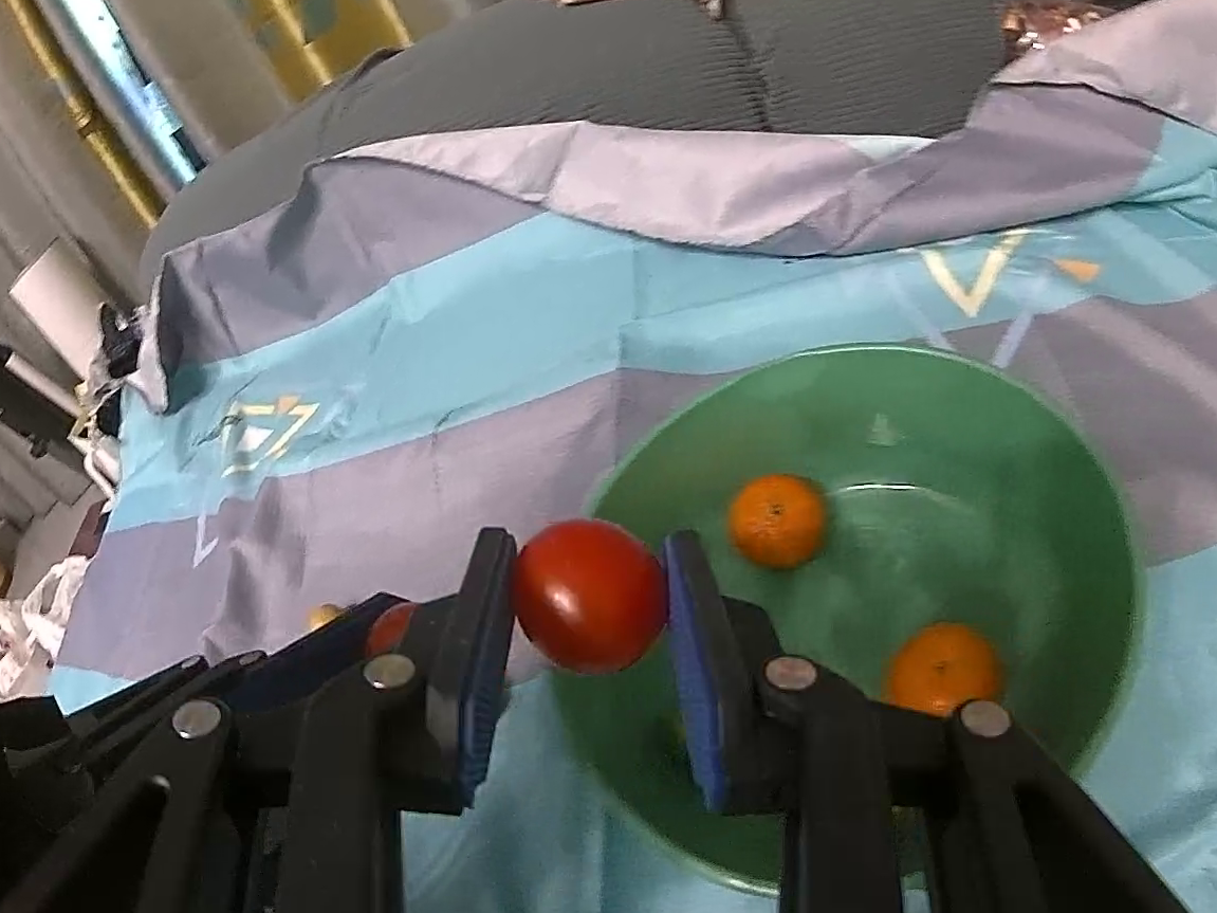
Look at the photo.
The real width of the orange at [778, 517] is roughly 0.043 m.
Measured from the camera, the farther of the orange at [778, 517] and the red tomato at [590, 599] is the orange.
